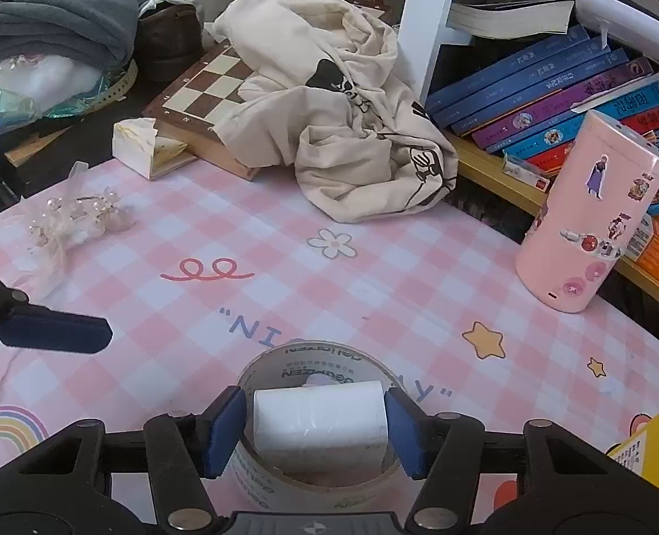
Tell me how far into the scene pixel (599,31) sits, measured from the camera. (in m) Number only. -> 0.312
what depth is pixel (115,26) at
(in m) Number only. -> 0.359
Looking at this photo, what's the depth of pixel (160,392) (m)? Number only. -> 0.215
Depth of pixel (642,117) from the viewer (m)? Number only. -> 0.337
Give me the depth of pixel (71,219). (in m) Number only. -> 0.291
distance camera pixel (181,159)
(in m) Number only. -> 0.401
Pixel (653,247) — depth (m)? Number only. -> 0.340
